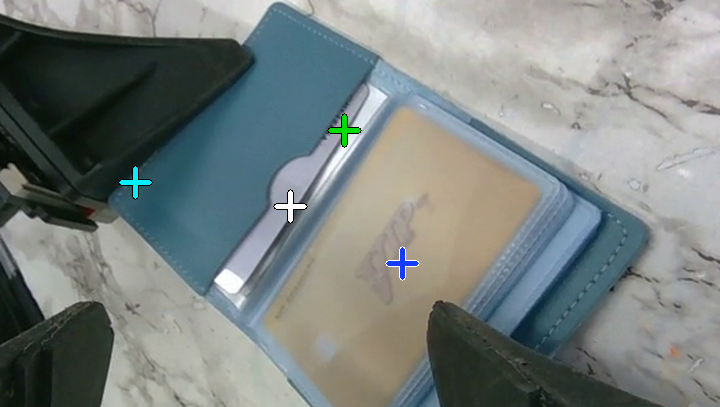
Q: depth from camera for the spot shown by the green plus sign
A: Measured from the camera, the spot shown by the green plus sign is 201 millimeters away.
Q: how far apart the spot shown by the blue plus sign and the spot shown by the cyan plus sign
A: The segment joining the spot shown by the blue plus sign and the spot shown by the cyan plus sign has a length of 112 millimeters.
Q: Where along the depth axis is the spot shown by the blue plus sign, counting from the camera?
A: The spot shown by the blue plus sign appears at a camera distance of 178 millimeters.
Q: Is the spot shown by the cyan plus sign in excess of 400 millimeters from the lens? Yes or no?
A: no
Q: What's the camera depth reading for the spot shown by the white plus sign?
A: The camera is separated from the spot shown by the white plus sign by 202 millimeters.
